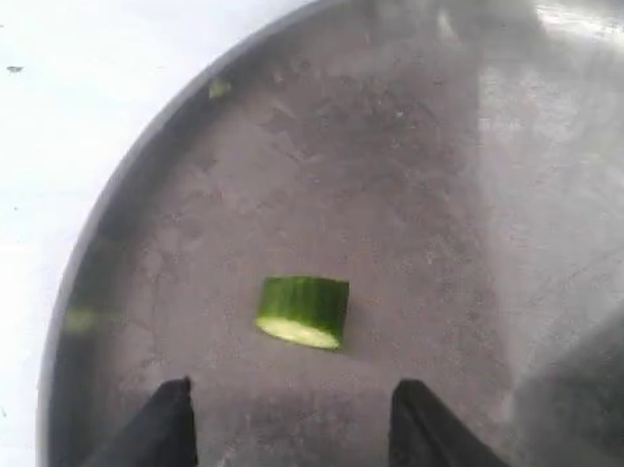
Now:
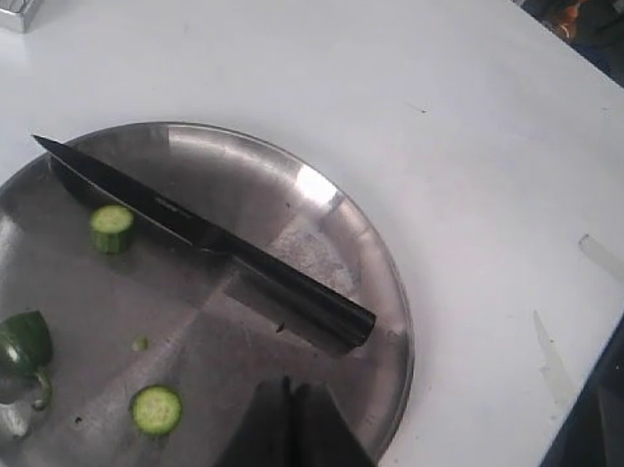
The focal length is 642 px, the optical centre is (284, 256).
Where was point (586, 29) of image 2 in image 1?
out of view
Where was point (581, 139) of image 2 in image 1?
out of view
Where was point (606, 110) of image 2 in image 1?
out of view
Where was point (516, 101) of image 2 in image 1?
out of view
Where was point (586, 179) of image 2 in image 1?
out of view
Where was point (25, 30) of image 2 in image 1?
out of view
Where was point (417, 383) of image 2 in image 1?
out of view
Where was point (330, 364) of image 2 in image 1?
out of view
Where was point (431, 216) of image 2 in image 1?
out of view
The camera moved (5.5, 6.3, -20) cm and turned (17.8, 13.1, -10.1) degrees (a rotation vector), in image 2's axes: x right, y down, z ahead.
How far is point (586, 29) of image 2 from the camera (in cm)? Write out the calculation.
In image 1: out of view, so can't triangulate
Estimated depth ≈ 223.3 cm
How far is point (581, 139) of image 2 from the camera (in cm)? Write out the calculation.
In image 1: out of view, so can't triangulate
Estimated depth ≈ 60.0 cm
